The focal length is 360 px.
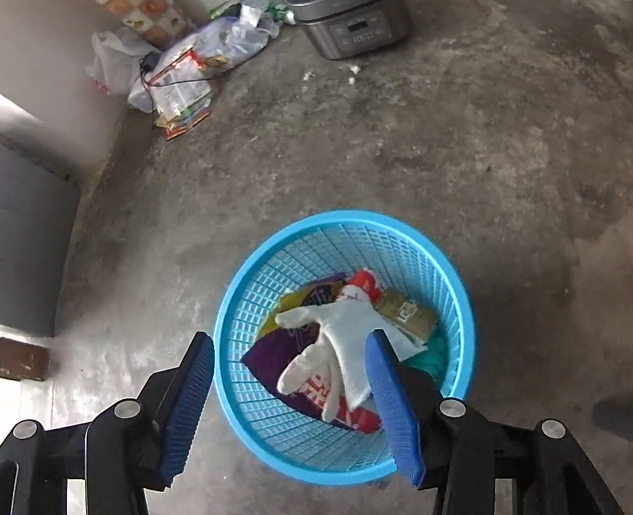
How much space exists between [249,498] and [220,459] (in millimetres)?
90

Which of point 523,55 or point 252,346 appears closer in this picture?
point 252,346

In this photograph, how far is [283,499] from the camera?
0.47 metres

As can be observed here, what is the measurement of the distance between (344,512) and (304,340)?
0.29 m

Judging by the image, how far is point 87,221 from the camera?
0.99 metres

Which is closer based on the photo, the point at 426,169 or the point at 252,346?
the point at 252,346

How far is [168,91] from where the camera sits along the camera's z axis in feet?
2.90

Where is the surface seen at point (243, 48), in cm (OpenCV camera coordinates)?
(-19.7, -58.9, 85.4)

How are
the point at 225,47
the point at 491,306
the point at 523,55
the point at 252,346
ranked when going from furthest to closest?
the point at 225,47
the point at 523,55
the point at 491,306
the point at 252,346

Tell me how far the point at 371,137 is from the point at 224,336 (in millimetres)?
456

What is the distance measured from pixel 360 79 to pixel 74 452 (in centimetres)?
78.0

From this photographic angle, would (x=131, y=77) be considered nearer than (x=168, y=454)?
No

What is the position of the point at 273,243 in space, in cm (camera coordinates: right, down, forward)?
(-4.9, -1.6, 39.6)

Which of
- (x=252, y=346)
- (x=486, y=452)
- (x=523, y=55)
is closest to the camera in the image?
(x=486, y=452)

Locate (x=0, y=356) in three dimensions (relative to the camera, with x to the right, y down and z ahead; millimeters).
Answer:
(-972, 313, 729)

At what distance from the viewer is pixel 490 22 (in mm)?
606

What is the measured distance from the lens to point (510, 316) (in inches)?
17.19

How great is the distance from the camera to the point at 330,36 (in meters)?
0.64

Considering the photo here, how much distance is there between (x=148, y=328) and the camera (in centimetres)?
70.5

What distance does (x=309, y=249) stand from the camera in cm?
41.0

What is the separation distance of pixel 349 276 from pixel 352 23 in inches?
20.79

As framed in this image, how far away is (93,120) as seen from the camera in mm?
992

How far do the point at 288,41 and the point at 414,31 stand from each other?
1.163 ft
